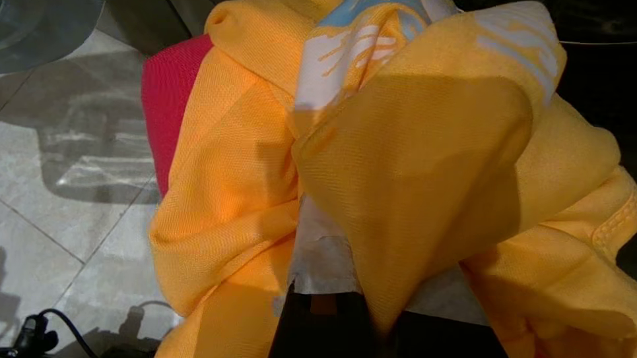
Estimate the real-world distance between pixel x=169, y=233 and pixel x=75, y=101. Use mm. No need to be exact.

Best guess: 845 mm.

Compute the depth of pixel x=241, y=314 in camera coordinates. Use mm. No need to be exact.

Approximately 105 mm.

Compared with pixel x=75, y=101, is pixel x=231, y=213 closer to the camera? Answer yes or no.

yes

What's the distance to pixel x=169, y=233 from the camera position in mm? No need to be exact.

116 mm.

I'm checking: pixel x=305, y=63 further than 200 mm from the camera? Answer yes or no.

no

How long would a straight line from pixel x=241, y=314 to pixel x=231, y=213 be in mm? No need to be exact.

Best guess: 27 mm.

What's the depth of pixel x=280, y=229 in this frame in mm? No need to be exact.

That's 112 mm.

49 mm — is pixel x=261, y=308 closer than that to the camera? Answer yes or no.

no

